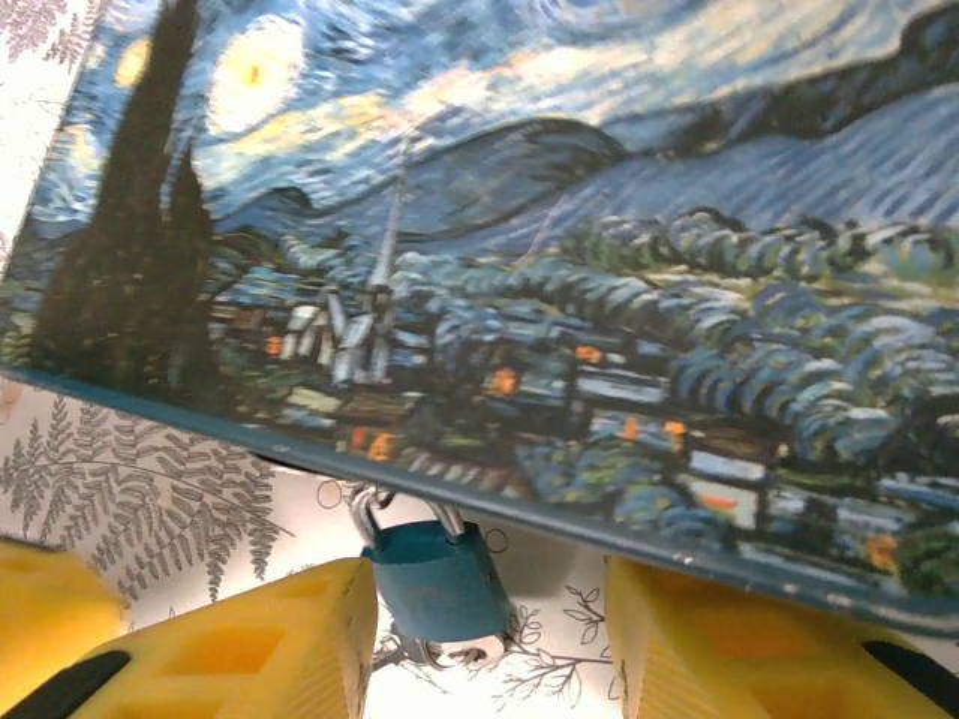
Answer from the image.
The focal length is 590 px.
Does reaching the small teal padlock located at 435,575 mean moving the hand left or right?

left

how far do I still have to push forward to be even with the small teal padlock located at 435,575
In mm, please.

13 mm

